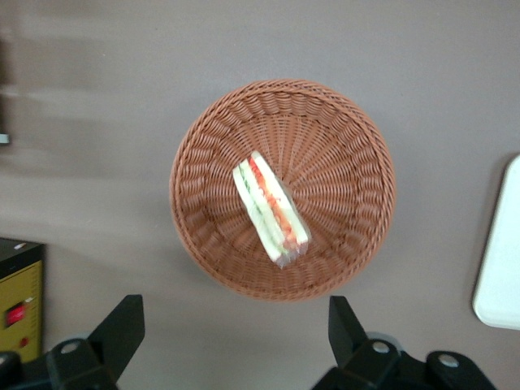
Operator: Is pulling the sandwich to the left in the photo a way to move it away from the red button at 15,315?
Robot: no
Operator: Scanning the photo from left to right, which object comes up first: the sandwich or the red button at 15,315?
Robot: the red button
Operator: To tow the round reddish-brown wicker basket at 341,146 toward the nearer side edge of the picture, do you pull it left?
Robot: no
